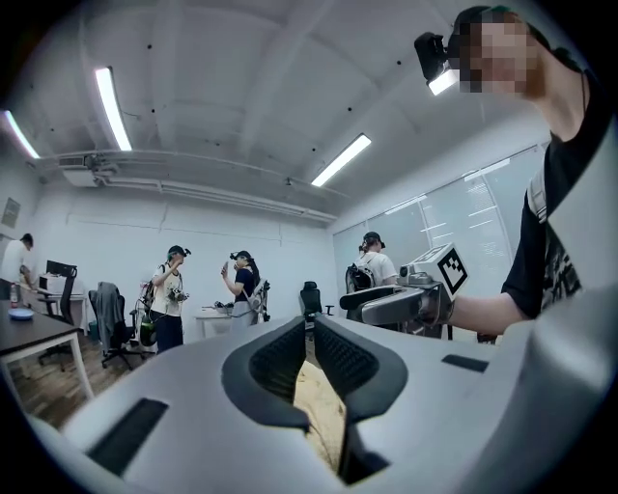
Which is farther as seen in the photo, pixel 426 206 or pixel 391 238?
pixel 391 238

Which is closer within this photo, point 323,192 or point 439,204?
point 439,204

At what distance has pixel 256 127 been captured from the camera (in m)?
2.064

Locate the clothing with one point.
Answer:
(323,415)

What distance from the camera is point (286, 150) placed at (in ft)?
8.580

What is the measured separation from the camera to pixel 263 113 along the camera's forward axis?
1824 mm

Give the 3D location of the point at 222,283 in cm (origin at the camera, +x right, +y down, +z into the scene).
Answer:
(-158.5, 68.5, 242.3)

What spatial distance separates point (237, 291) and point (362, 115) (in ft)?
10.599

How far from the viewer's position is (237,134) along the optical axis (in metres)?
2.113

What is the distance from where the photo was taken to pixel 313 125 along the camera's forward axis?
2125 mm

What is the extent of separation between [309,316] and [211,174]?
358.8 cm

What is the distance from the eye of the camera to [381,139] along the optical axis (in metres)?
2.260

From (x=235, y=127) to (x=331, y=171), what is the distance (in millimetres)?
1895

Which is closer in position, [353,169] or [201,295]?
[201,295]

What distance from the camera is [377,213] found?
2.662m

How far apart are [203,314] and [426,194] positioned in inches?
147.55

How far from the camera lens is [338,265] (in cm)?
347.0

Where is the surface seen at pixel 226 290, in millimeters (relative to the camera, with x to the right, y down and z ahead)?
(-1515, 829, 2426)
